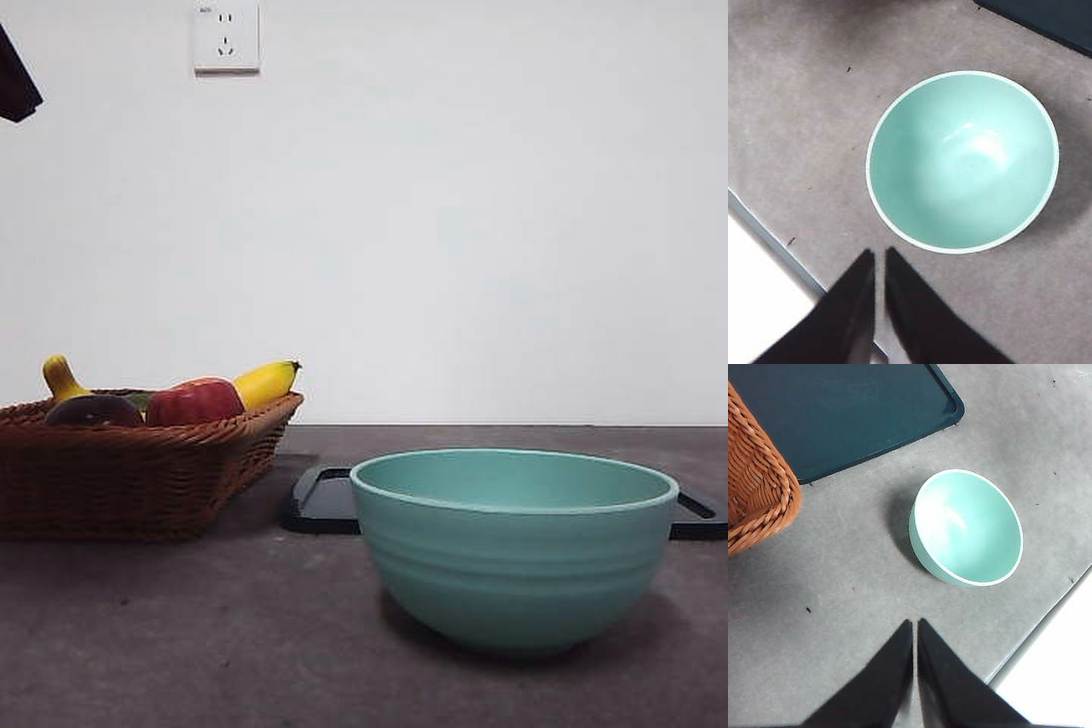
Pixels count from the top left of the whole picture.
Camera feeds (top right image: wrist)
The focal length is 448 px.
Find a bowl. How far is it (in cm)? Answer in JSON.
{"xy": [964, 159], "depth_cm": 33.4}
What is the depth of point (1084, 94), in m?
0.32
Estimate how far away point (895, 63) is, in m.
0.39
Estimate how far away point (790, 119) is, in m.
0.41
